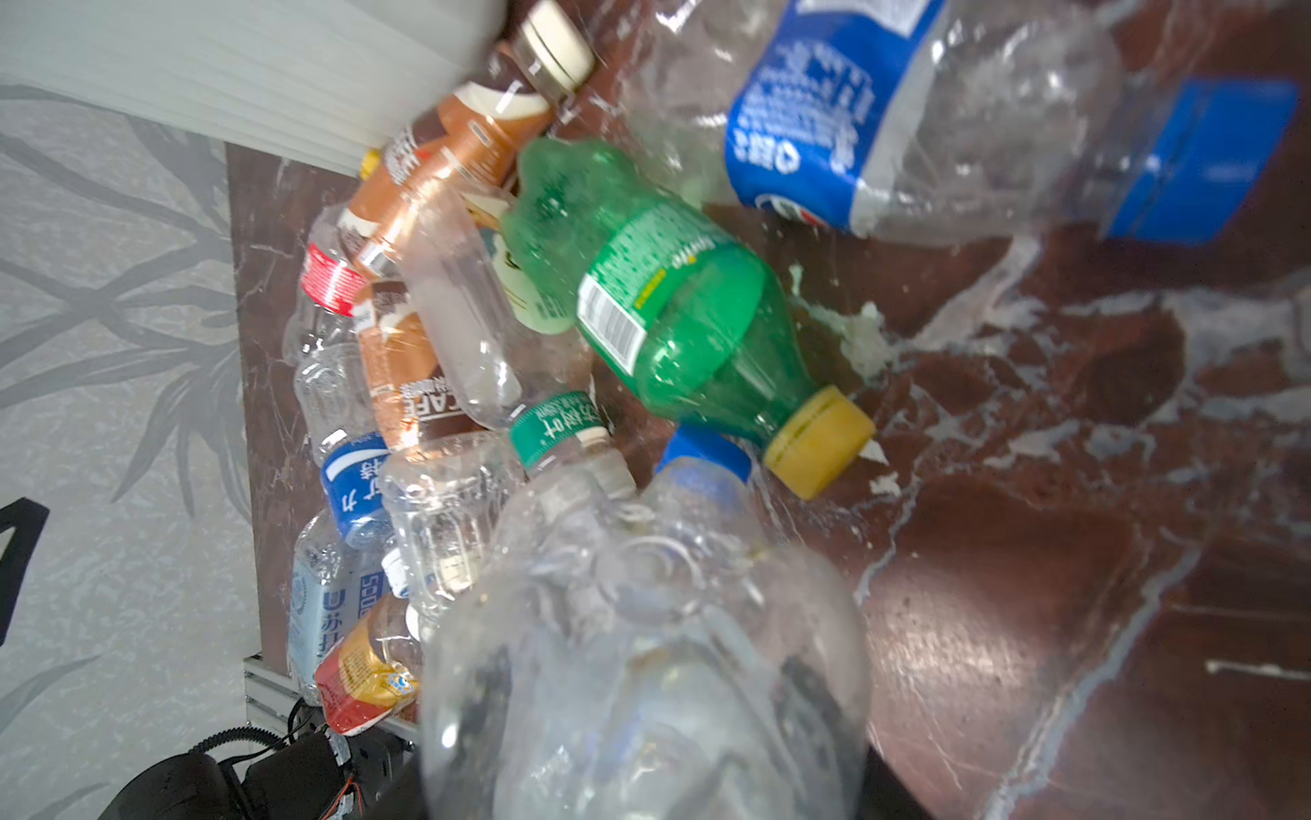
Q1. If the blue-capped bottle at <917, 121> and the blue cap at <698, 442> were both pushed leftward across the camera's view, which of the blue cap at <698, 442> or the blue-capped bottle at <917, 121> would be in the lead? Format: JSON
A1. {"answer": "the blue cap"}

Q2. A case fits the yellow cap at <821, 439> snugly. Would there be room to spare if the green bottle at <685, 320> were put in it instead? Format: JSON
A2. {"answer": "no"}

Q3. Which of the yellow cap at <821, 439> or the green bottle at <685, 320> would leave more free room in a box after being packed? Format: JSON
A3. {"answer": "the yellow cap"}

